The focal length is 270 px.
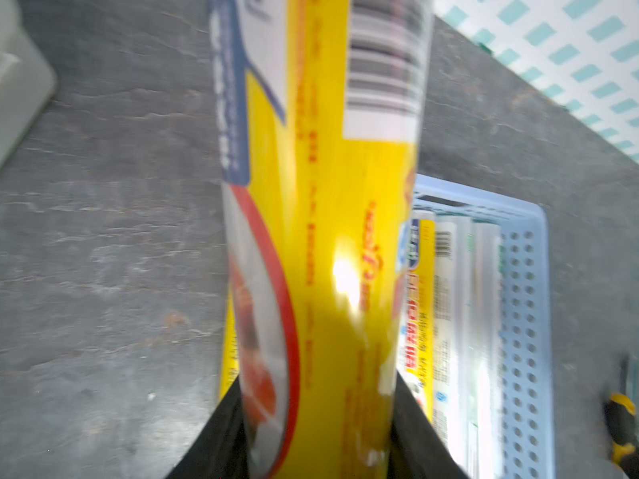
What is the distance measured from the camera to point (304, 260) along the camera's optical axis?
4.8cm

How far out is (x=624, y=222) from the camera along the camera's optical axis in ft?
1.752

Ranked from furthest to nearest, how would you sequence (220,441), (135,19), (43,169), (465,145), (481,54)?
(481,54), (465,145), (135,19), (43,169), (220,441)

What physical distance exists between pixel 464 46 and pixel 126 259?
50.7cm

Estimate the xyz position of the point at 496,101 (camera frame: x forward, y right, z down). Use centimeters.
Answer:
(41.7, 27.3, -20.0)

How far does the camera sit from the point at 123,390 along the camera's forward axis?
0.217 metres

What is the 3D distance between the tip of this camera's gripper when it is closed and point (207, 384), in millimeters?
189

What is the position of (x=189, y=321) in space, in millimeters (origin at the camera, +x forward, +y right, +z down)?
(238, -117, 68)

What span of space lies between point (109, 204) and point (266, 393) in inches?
9.58

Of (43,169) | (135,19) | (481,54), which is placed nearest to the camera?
(43,169)

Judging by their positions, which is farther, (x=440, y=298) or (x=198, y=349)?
(x=440, y=298)

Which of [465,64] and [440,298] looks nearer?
[440,298]

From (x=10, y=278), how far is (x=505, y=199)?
1.441 ft

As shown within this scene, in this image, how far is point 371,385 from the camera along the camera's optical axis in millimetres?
56

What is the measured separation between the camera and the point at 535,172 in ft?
1.444

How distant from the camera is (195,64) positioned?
10.07 inches

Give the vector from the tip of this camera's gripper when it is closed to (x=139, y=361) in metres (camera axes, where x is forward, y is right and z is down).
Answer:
(0.126, -0.148, 0.047)

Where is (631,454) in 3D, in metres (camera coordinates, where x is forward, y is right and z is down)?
(0.433, 0.483, 0.312)

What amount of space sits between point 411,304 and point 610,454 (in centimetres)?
48.9

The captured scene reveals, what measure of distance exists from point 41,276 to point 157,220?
0.089m

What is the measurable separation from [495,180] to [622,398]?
0.397 meters

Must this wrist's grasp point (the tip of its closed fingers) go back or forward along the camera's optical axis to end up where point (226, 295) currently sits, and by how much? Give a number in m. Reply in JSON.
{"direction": "forward", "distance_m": 0.156}

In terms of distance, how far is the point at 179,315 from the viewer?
0.774 ft

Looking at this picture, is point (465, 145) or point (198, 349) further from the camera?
point (465, 145)

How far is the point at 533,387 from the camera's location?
11.61 inches

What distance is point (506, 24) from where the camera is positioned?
1.332 feet

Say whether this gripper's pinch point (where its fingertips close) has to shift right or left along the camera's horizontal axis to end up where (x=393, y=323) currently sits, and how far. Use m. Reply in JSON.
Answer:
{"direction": "right", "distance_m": 0.017}
